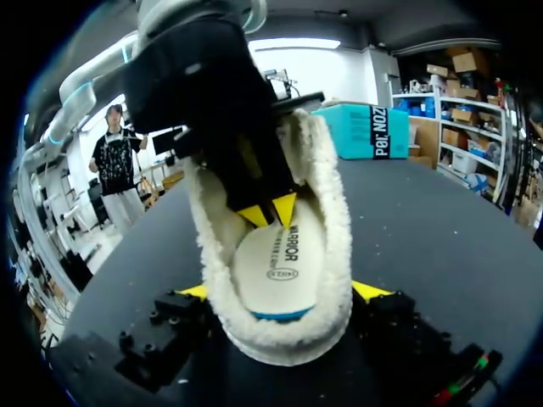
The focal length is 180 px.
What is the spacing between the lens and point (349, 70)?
2.52 metres

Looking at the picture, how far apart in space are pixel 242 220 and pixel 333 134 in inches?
17.06

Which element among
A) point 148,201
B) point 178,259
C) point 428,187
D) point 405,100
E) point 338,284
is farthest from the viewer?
point 405,100

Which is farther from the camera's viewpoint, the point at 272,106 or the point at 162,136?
the point at 162,136

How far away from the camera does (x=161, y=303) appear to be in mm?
61

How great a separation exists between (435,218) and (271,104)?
216 mm

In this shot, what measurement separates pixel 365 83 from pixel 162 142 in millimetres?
4072

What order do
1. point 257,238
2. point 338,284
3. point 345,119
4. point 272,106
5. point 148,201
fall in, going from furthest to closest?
point 148,201, point 345,119, point 257,238, point 272,106, point 338,284

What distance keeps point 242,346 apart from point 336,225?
0.07 meters

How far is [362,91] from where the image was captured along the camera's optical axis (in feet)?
8.98

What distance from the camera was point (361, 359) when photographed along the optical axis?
62 mm

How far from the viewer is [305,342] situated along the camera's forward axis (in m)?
0.05

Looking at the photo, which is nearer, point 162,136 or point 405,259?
point 405,259

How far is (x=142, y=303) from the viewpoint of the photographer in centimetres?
10.4

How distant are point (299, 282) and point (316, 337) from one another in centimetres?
3.3

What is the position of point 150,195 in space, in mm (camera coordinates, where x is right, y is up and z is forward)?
(-1998, 321, 2120)

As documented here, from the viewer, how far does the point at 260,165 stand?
0.432ft

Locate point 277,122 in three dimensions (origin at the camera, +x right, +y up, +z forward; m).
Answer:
(-0.005, 0.070, 0.119)

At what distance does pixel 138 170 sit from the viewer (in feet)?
6.95

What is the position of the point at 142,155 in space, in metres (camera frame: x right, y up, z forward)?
(-2.659, 1.159, 2.440)

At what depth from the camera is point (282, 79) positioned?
1426mm

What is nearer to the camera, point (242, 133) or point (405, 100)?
point (242, 133)

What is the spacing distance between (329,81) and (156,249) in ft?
12.35
